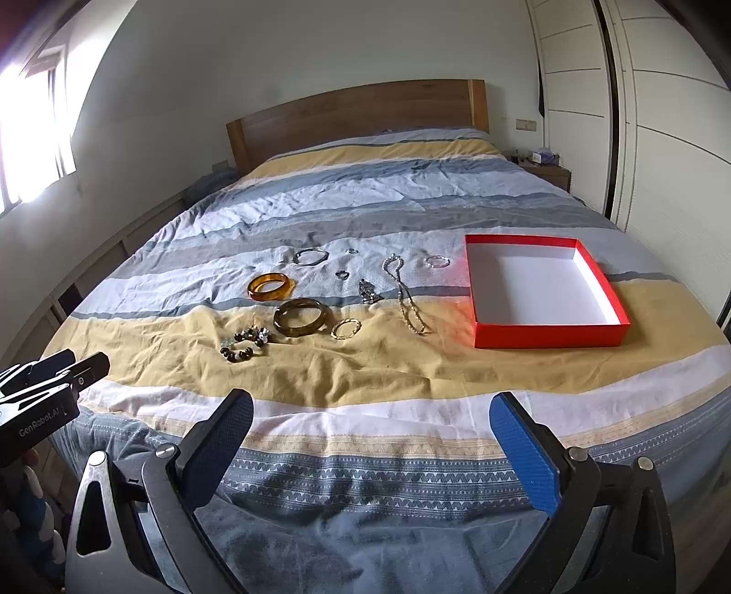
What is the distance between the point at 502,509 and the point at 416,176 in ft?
3.344

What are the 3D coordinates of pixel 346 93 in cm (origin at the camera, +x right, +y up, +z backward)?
(-16.9, 144.5, -146.0)

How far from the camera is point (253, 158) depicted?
175.1cm

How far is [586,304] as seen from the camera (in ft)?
1.021

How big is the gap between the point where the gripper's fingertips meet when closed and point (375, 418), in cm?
13.0

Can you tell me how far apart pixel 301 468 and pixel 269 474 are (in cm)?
3.0

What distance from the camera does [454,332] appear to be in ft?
1.048

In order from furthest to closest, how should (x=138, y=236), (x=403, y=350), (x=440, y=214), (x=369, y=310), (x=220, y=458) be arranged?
(x=138, y=236), (x=440, y=214), (x=369, y=310), (x=403, y=350), (x=220, y=458)

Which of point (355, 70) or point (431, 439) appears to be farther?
point (355, 70)

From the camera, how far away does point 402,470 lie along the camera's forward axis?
196 mm

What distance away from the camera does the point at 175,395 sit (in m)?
0.288

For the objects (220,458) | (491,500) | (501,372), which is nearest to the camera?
(220,458)

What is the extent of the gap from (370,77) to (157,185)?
1.671 meters

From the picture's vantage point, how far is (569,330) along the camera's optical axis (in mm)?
250

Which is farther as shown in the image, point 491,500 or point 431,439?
point 431,439

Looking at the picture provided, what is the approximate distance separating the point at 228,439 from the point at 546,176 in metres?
1.977

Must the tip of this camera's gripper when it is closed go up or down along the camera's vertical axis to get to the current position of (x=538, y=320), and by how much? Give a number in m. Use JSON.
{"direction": "up", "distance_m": 0.026}

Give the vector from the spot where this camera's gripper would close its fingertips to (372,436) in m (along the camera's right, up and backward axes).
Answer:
(-0.001, -0.069, -0.094)

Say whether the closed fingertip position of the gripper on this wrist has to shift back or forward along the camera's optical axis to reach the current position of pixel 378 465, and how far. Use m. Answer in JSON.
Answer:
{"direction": "forward", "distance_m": 0.071}

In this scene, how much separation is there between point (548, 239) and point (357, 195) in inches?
24.07

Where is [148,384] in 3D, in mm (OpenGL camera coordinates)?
(-328, -107, -307)

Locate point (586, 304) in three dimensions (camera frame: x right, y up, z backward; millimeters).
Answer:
(300, 9, -311)

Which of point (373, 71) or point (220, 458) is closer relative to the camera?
point (220, 458)

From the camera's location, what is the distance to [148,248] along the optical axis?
83.9cm

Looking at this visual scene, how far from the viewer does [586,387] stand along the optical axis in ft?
0.719

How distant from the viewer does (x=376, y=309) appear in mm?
376

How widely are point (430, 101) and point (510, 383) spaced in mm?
1907
